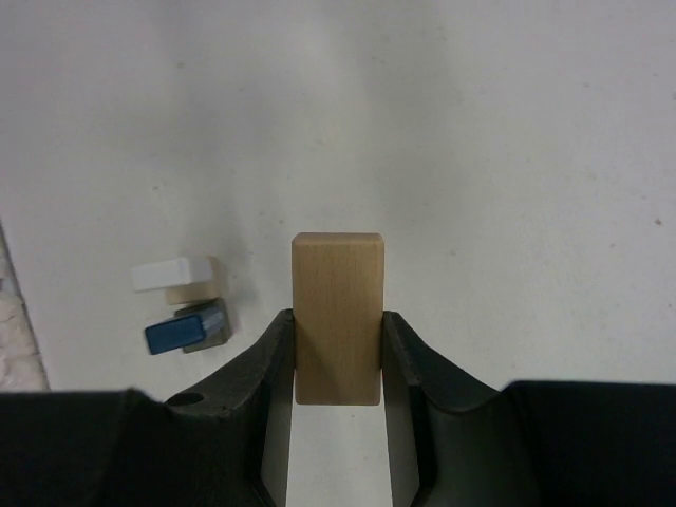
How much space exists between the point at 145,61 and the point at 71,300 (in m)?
0.17

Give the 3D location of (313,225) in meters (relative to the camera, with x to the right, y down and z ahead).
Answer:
(-0.023, -0.024, 0.292)

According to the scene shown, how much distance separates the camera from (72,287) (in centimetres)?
27.4

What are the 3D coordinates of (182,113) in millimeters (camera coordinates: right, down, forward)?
(-112, -100, 282)

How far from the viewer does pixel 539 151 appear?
32.0 centimetres

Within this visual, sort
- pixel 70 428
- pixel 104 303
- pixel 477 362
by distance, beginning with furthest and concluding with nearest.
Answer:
pixel 477 362, pixel 104 303, pixel 70 428

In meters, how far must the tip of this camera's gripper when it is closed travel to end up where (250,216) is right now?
0.16

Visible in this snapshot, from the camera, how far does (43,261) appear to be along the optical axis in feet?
0.89

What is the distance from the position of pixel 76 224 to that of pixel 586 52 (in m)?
0.40

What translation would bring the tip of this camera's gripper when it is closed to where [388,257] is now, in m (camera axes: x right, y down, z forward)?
(0.031, -0.020, 0.151)

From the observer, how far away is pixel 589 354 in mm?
330

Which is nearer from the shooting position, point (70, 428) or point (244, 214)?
point (70, 428)

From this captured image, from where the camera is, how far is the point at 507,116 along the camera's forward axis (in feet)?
1.03

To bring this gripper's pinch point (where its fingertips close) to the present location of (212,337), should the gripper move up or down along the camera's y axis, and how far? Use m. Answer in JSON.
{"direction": "down", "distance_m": 0.033}

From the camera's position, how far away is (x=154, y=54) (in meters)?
0.28

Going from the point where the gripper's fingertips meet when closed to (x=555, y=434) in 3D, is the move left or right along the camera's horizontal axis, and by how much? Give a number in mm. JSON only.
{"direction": "right", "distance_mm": 18}

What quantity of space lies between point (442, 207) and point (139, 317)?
22.6 cm

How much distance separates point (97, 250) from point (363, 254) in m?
0.22

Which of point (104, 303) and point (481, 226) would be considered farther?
point (481, 226)

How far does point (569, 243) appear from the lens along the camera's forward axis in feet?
1.07

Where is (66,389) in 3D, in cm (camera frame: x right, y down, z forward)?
(-19.0, 8.7, 27.7)

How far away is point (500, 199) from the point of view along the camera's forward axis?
1.043 feet

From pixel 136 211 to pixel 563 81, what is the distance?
0.33m

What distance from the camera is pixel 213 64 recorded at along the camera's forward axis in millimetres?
285

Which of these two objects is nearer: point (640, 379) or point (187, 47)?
point (187, 47)

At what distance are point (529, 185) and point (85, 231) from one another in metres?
0.32

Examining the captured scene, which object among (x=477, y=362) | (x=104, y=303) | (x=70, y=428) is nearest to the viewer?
(x=70, y=428)
